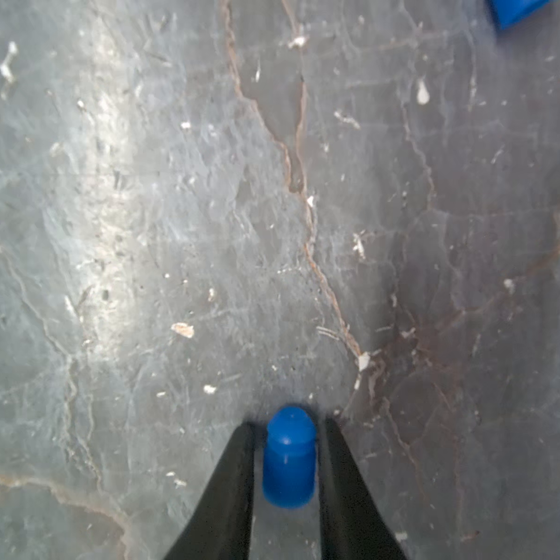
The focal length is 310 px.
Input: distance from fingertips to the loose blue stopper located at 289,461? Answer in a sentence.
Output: The distance separating the loose blue stopper located at 289,461 from the fingertips is 0.3 in.
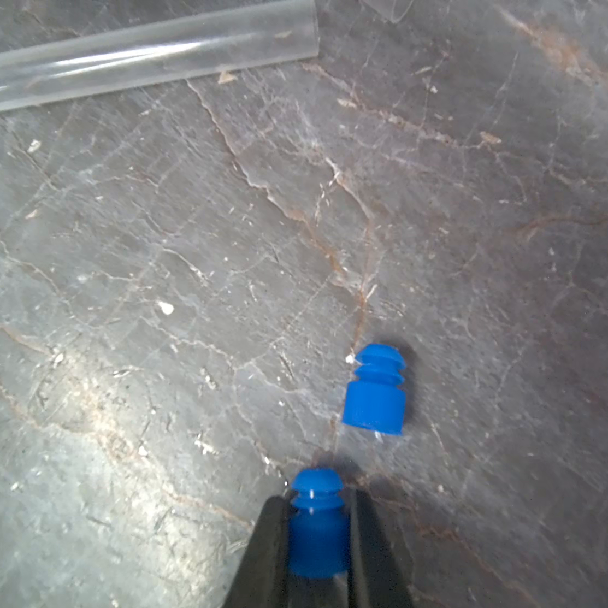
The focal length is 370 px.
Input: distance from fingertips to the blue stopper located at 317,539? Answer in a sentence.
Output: The distance separating the blue stopper located at 317,539 from the fingertips is 0.3 in.
